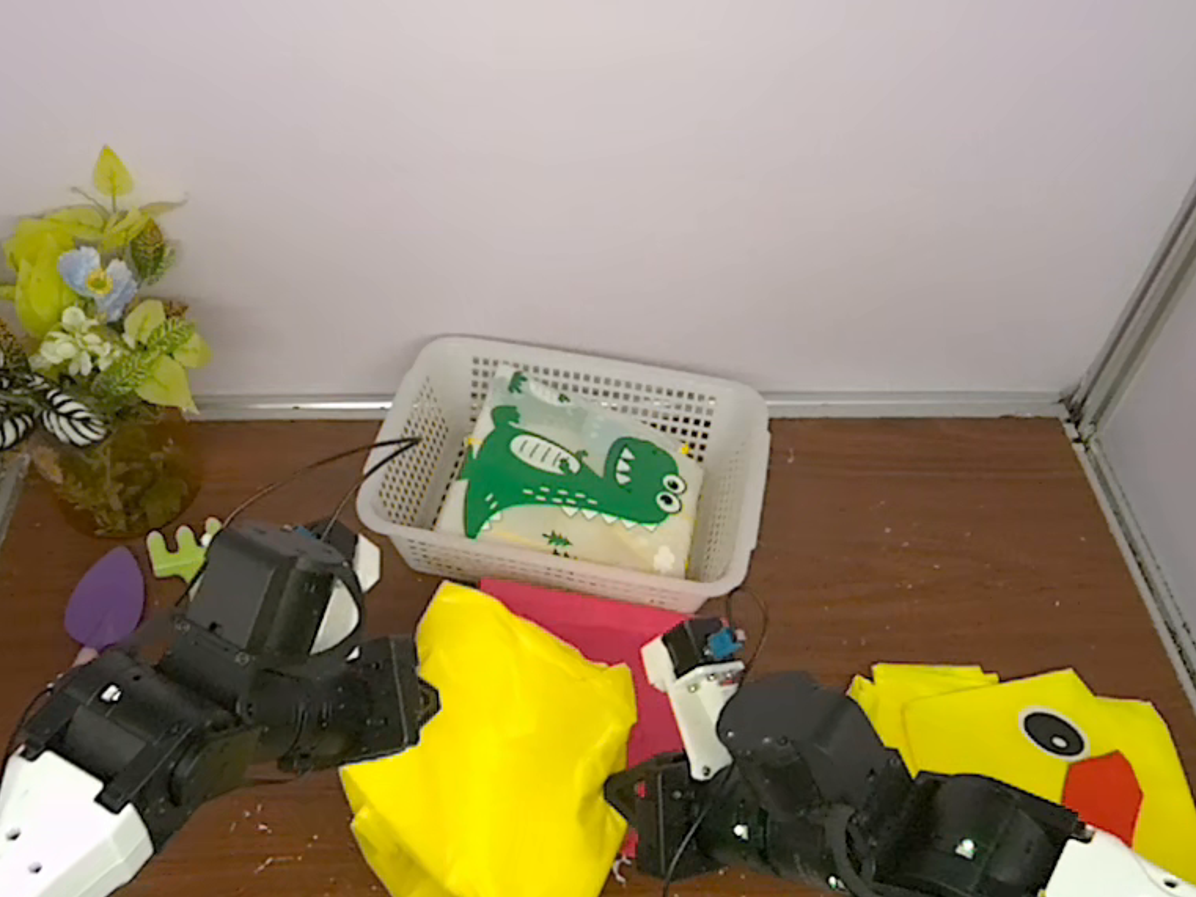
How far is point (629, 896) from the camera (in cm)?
89.4
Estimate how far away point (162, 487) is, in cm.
115.7
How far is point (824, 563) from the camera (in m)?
1.10
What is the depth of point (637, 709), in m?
0.74
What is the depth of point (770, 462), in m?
1.05
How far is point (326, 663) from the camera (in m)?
0.63
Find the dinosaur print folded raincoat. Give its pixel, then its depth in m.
(560, 468), 1.084 m
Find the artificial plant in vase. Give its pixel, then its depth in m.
(73, 347), 0.962 m
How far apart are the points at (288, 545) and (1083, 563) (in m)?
0.86
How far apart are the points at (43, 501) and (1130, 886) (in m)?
0.98
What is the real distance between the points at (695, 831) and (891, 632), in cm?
50.3
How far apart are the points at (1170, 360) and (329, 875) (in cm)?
96.8
